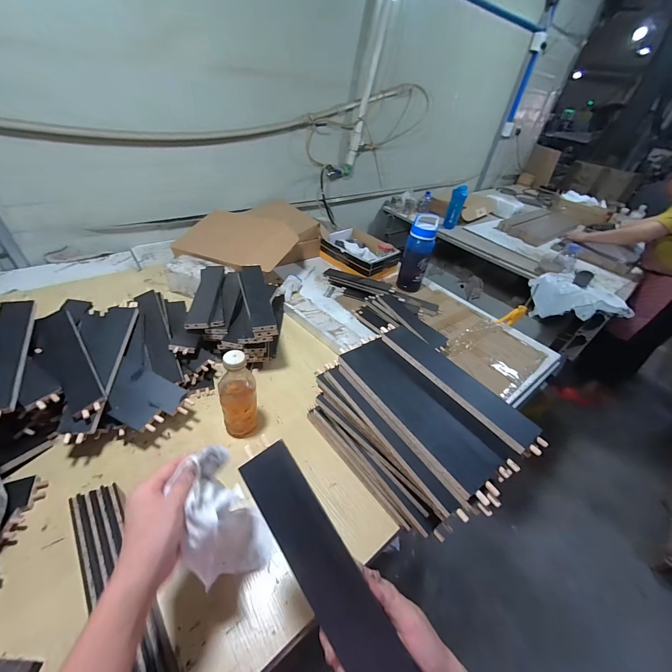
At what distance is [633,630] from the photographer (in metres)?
1.233

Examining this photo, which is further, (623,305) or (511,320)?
(623,305)

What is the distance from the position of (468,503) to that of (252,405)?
40.6cm

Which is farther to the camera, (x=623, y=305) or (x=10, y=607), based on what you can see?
(x=623, y=305)

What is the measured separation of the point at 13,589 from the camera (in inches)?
16.82

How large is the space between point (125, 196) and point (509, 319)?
160.3 centimetres

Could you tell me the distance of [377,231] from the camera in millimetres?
2111

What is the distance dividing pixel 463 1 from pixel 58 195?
7.411 ft

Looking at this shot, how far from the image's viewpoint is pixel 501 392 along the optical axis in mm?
864

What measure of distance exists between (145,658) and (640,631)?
1.910 m

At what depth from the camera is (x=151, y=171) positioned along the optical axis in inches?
48.55

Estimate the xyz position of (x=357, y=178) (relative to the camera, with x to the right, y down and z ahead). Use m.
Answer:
(0.120, -0.890, 1.687)

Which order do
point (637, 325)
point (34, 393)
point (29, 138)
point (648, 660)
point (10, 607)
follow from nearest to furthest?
point (10, 607) → point (34, 393) → point (29, 138) → point (648, 660) → point (637, 325)

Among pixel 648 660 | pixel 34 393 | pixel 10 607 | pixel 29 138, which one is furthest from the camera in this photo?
pixel 648 660

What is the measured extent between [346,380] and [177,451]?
15.24 inches

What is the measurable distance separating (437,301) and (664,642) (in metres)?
1.658

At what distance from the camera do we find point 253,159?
1.431 meters

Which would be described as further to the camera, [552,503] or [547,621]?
[552,503]

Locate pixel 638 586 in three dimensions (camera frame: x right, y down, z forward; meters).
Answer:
(1.341, 1.110, 1.323)

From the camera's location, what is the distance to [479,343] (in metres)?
1.034

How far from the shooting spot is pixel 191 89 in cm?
116.9

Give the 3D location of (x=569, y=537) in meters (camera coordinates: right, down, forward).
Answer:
(1.119, 0.968, 1.430)

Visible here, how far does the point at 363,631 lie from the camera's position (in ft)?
0.924
